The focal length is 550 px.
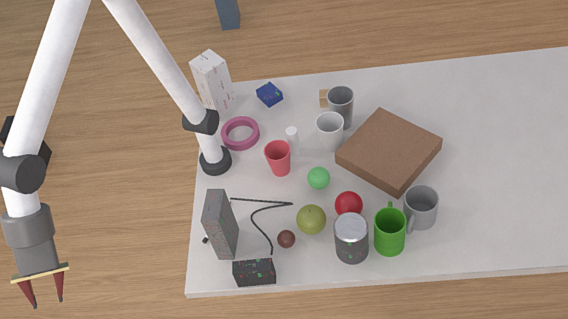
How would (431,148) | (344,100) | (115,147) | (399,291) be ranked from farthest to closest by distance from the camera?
(115,147) > (399,291) > (344,100) > (431,148)

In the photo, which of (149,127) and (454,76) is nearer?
(454,76)

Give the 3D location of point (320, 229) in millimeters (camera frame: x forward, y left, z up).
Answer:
(1254, -85, -161)

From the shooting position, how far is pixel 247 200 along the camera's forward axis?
136.3cm

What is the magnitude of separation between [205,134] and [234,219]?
0.214 meters

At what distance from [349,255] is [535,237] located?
1.353 ft

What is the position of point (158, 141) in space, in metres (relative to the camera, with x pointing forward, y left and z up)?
(2.513, 0.578, 0.081)

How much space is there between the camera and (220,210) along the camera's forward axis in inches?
45.54

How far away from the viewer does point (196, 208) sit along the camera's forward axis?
1.372 m

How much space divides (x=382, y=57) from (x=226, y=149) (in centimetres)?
146.1

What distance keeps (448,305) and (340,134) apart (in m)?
0.859

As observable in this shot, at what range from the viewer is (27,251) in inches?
34.78

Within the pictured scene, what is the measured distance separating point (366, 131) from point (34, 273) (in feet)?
2.746

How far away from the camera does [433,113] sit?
146.2 cm

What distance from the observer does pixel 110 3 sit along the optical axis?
91.5cm

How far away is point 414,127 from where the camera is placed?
1.387 metres

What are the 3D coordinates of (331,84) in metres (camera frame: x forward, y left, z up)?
(1.578, -0.137, 0.215)

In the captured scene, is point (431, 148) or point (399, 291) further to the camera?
point (399, 291)

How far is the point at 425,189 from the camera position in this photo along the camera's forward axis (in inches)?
49.09

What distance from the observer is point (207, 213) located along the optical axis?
115.0 centimetres

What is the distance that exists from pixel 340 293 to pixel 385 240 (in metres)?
0.836

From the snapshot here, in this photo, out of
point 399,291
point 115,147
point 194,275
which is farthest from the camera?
point 115,147
